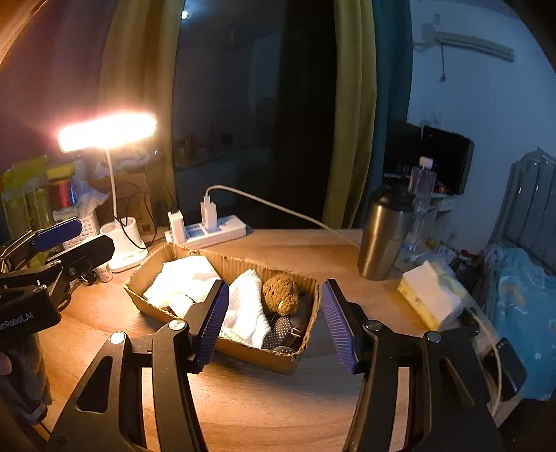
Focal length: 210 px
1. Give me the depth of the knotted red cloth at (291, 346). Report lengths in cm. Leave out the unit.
no knotted red cloth in view
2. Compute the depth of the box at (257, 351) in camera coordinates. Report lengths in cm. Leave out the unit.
19.1
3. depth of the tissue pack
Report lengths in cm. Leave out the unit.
26.5
